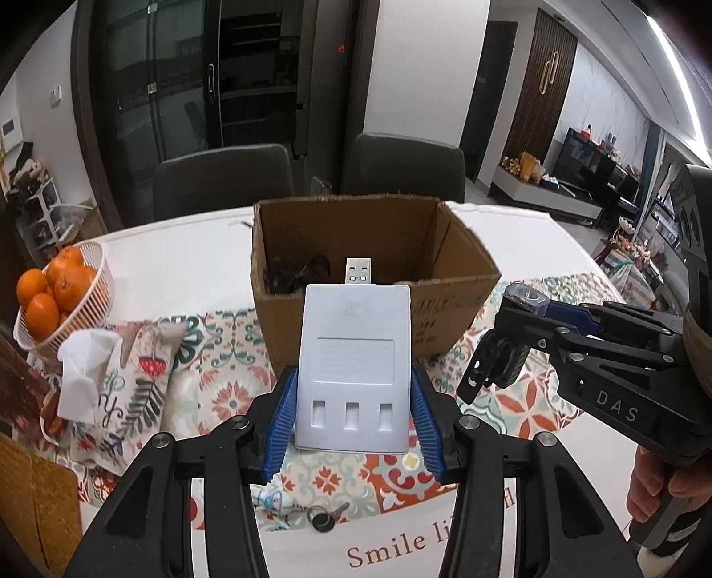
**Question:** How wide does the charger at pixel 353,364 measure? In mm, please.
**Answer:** 47

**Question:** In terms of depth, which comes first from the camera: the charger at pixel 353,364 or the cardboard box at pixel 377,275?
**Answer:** charger

